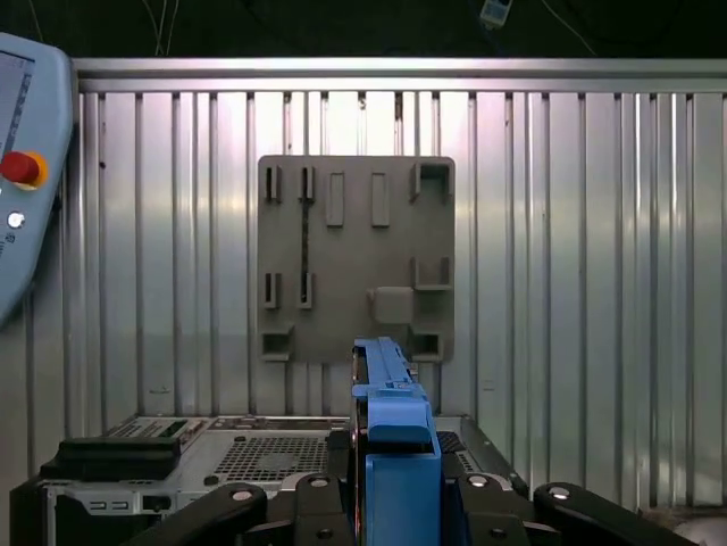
* **the surface at column 635, row 295 distance from viewpoint:** 48.4 cm.
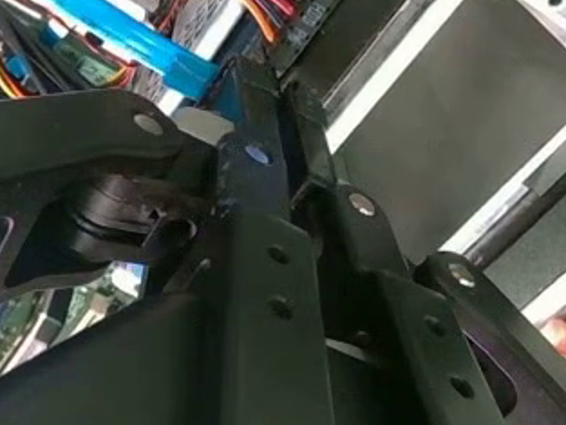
* **the surface at column 302, row 402 distance from viewpoint:** 7.5 cm.
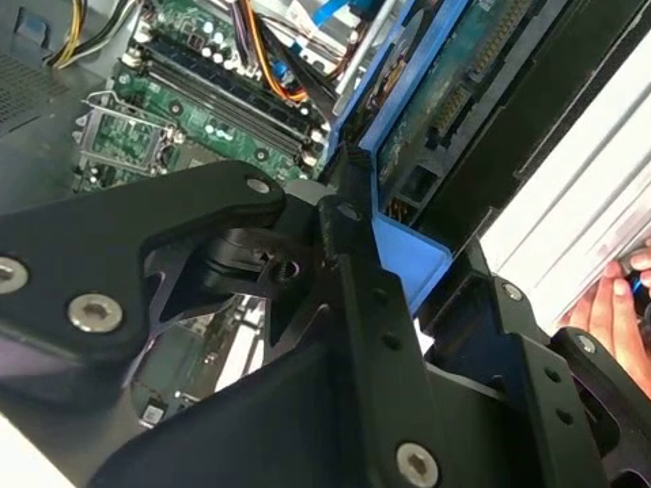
* **the surface at column 208, row 21 distance from viewpoint:** 38.9 cm.
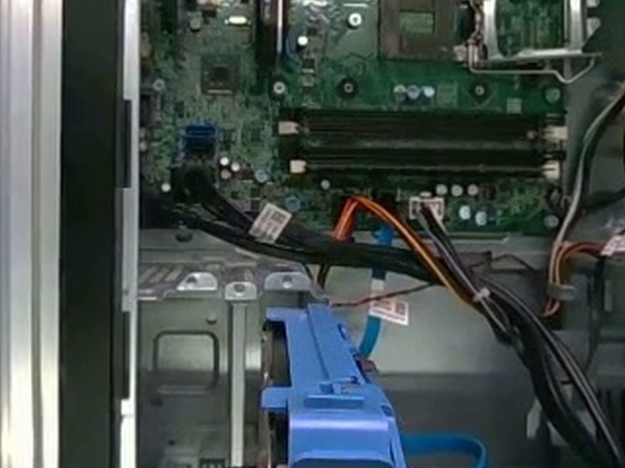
* **the surface at column 46, row 87 distance from viewpoint:** 43.7 cm.
